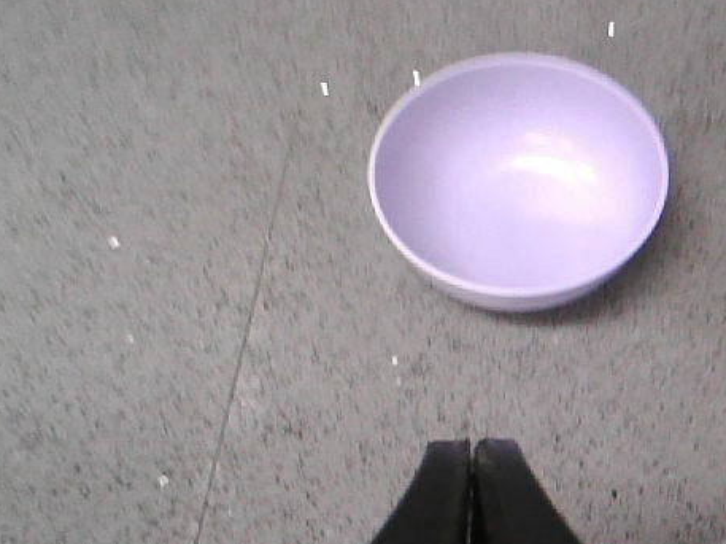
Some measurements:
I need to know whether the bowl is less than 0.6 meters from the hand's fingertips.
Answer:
yes
